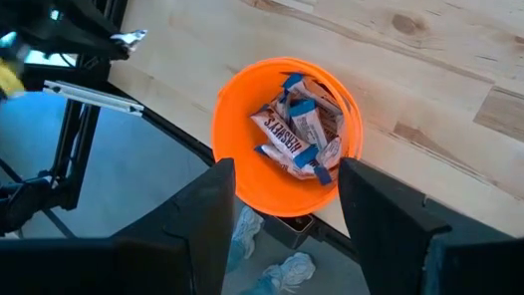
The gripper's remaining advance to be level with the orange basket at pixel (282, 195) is 192 millimeters.
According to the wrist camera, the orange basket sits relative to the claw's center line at 142 millimeters down.
